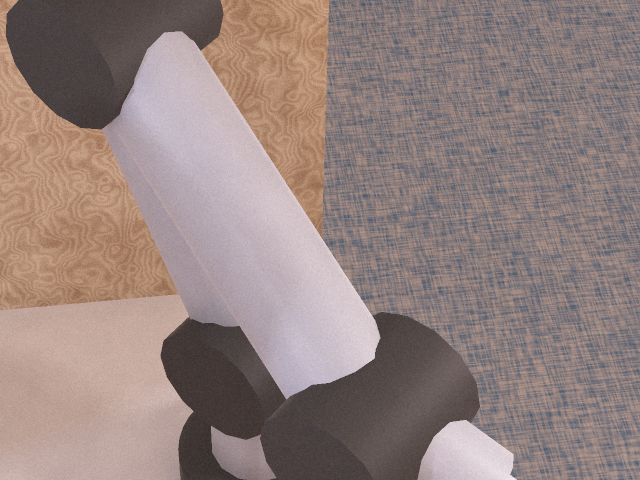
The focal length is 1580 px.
greater camera distance (the spot at pixel (536, 102), the spot at pixel (185, 411)):
spot at pixel (536, 102)
point-to-point distance the spot at pixel (369, 114)–the spot at pixel (494, 151) (metres):
0.21
the spot at pixel (405, 254) depth from viewpoint (metres):
2.28
the spot at pixel (494, 151) depth (from camera) (metres):
2.44
depth to the spot at pixel (212, 399) (metres):
0.94
